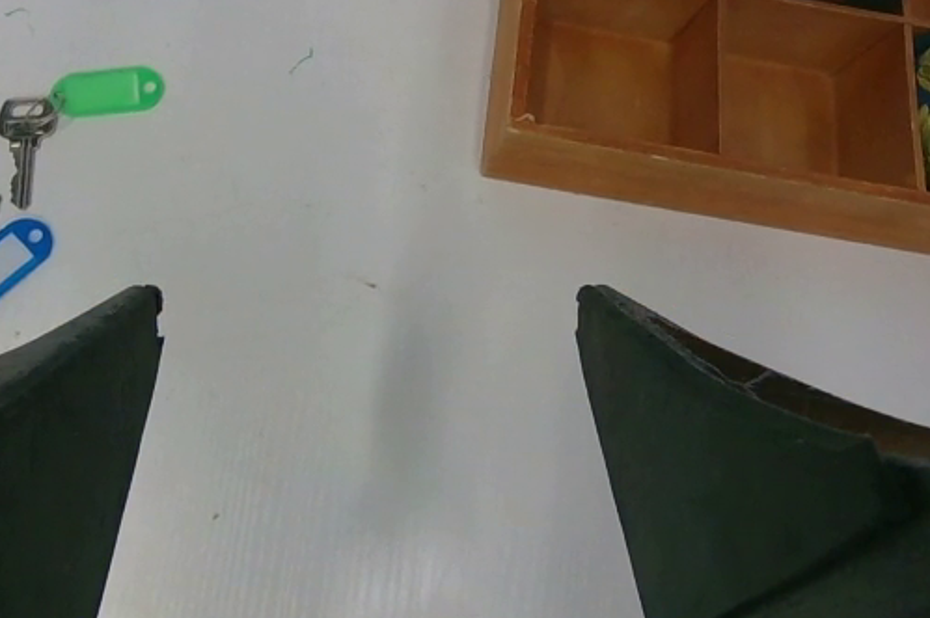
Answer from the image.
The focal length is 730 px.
From the image, estimate how long the green-tagged key seen at (110, 92) really is.
4.7 cm

